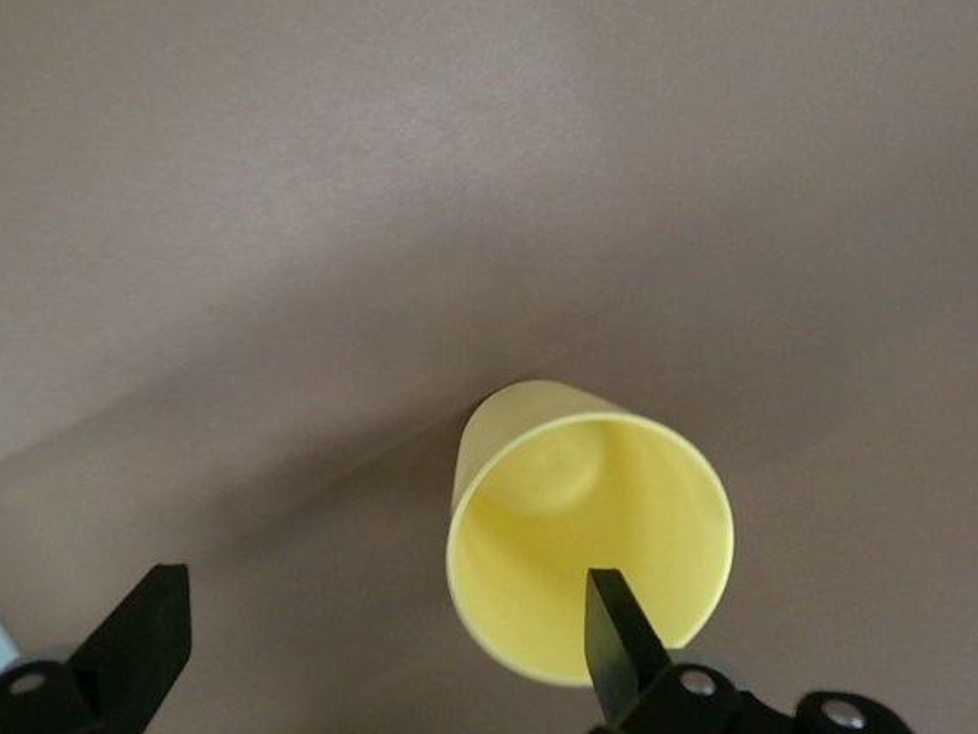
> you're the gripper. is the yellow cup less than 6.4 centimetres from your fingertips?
no
